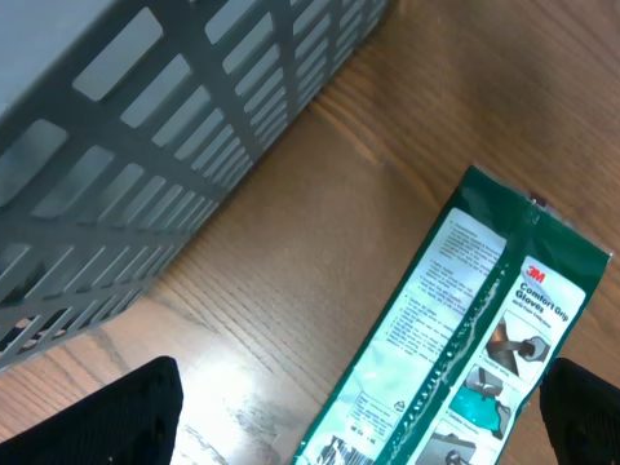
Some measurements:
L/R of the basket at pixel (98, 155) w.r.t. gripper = Left.
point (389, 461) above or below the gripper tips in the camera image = Below.
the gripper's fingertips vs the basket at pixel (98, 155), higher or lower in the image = Lower.
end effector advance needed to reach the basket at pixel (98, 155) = 2 inches.
